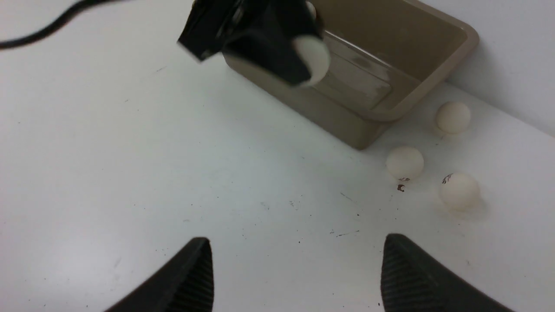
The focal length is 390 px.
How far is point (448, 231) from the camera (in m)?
0.418
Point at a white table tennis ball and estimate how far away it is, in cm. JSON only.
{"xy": [405, 159], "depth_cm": 43.1}
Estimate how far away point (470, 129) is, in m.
0.510
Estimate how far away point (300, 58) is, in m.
0.301
